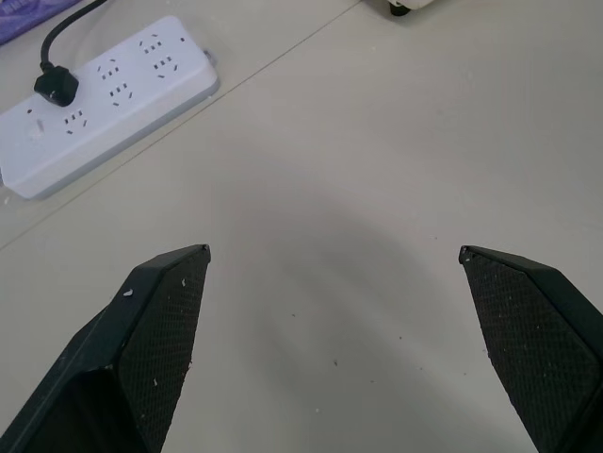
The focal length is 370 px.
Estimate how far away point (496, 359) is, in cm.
8.5
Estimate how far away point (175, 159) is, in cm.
28.9
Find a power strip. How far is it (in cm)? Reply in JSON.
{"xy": [105, 99], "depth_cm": 29.1}
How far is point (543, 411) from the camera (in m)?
0.07
